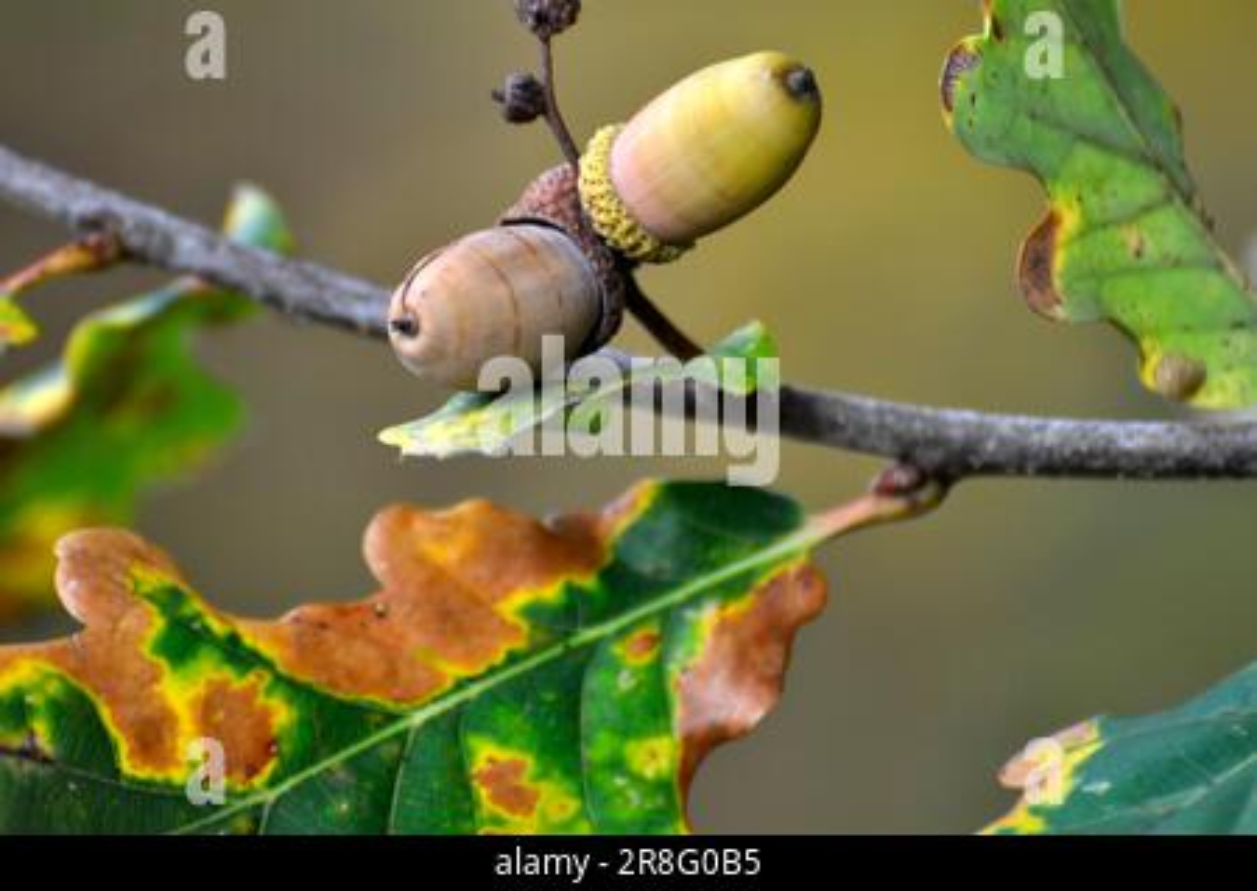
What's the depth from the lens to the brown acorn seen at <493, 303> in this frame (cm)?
Approx. 26.8 centimeters
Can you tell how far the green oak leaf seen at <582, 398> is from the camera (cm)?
Approx. 26.8 centimeters
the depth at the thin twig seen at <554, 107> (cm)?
Approx. 28.4 centimeters
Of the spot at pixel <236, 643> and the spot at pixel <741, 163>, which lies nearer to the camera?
The spot at pixel <741, 163>
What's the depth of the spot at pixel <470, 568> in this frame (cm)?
Approx. 32.2 centimeters
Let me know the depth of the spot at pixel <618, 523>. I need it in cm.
Approx. 32.8 centimeters
